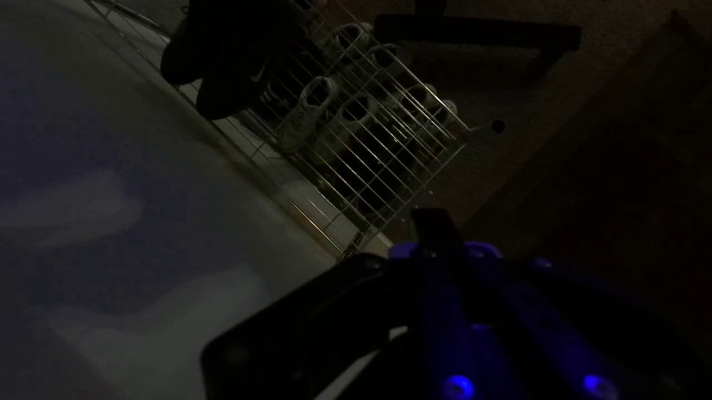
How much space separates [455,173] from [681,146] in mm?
733

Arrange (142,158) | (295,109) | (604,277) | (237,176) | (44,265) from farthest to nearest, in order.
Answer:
(604,277) > (295,109) > (237,176) > (142,158) > (44,265)

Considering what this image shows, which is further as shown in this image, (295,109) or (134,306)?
(295,109)

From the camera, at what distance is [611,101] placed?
4.524 feet

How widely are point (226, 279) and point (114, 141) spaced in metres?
0.31

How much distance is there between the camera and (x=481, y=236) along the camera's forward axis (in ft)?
5.00

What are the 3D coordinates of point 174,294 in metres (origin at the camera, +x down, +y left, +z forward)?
(0.113, 0.222, 0.495)

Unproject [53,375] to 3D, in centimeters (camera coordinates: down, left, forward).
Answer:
(13.7, 23.9, 32.1)

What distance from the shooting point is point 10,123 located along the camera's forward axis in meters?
0.52

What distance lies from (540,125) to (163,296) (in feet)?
4.39

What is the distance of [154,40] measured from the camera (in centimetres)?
132.7

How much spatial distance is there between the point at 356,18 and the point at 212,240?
3.637 ft

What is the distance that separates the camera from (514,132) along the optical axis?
4.733 ft

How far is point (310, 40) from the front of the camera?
1325 millimetres

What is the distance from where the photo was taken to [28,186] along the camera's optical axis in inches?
18.05

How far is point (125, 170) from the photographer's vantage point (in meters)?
0.63

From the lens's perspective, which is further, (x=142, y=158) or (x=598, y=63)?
(x=598, y=63)

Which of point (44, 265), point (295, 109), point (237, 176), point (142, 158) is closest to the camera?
point (44, 265)

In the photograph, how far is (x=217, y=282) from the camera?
0.58 m

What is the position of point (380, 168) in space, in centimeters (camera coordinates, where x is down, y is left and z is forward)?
(-10.8, -7.1, 130.4)

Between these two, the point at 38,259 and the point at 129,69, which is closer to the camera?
the point at 38,259

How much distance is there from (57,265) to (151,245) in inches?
5.16

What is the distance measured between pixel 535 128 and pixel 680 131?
45.0cm
